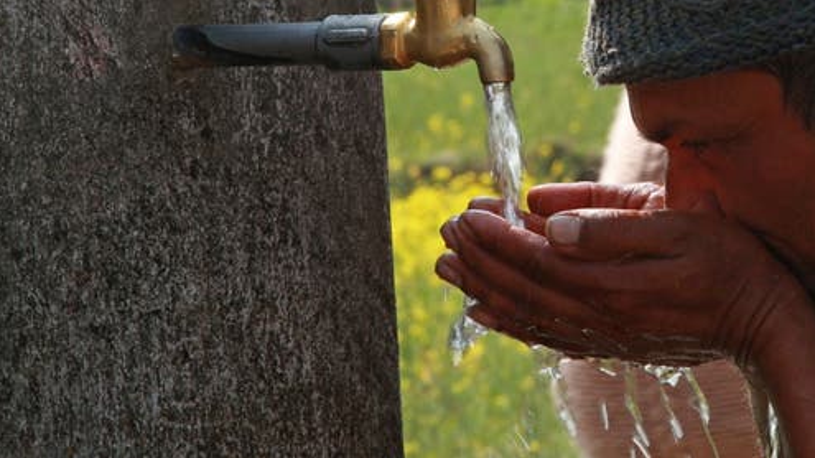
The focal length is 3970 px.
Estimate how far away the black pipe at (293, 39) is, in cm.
471.9
